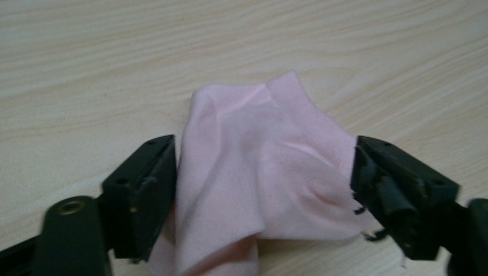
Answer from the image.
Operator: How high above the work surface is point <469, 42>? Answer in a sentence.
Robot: Its height is 0.0 cm.
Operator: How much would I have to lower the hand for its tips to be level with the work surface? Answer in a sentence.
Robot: The tips are 1.5 cm up.
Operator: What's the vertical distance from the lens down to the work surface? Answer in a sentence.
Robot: It's 12.0 cm up.
